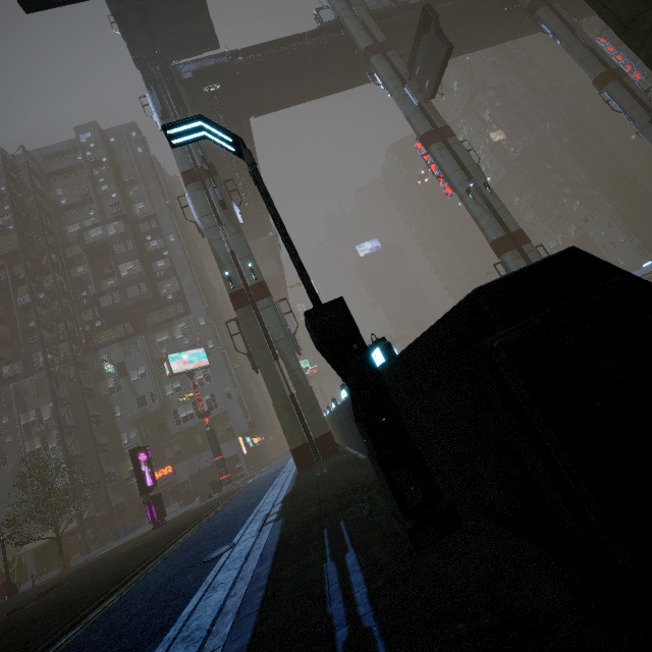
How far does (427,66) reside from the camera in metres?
21.4

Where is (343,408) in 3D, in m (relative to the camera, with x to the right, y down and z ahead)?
(0.71, 3.27, 13.00)

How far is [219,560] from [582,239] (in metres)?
76.1

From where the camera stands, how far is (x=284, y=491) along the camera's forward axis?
11.7 meters

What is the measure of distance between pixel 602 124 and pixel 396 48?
81.2 m

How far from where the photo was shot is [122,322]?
3747 centimetres

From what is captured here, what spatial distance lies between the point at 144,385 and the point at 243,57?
32.3 meters

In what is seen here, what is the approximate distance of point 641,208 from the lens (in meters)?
53.9

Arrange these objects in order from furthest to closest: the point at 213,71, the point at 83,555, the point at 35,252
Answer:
the point at 35,252 > the point at 83,555 > the point at 213,71

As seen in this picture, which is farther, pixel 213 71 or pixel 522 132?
pixel 522 132

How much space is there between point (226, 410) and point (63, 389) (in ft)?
56.4

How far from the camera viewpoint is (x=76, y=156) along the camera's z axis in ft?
148

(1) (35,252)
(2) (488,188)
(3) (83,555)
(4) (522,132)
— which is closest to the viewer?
(2) (488,188)

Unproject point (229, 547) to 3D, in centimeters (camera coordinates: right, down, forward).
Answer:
(-216, 497, 731)

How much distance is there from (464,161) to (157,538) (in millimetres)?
28003

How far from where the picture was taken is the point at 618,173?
55.9 meters

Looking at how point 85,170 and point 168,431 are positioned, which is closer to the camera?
point 168,431

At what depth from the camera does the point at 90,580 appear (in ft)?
40.5

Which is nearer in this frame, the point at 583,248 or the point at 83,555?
the point at 83,555

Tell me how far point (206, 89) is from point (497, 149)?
62187 mm

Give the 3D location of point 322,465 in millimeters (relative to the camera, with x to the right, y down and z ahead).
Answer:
(-157, 6105, 14312)

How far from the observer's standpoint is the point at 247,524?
9188 millimetres

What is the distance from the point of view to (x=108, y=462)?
33.1 meters
